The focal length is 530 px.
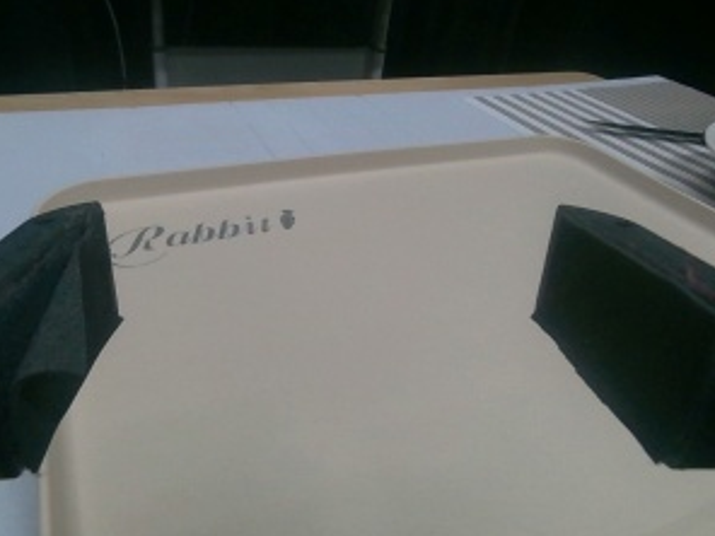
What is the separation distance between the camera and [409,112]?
46.0 centimetres

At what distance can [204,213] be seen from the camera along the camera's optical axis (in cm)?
28.0

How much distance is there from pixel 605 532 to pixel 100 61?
1725mm

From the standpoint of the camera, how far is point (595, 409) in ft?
0.70

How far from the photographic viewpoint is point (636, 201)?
1.213ft

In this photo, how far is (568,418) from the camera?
207 mm

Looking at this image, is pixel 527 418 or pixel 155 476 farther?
pixel 527 418

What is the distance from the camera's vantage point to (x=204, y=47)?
5.237ft

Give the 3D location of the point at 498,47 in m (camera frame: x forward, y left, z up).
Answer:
(1.792, -0.465, 0.737)

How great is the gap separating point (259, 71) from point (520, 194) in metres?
1.54

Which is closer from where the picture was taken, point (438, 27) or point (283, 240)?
point (283, 240)

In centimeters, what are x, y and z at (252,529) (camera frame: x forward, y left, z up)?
(15.3, 3.1, -7.8)

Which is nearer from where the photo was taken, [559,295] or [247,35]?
[559,295]

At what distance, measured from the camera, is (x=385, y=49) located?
1.82m

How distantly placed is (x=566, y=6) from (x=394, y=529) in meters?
1.61

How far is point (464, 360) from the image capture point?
22.3 centimetres

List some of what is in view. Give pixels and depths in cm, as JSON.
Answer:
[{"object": "beige tray", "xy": [361, 411], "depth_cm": 19.4}]

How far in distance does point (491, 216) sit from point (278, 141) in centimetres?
15.9
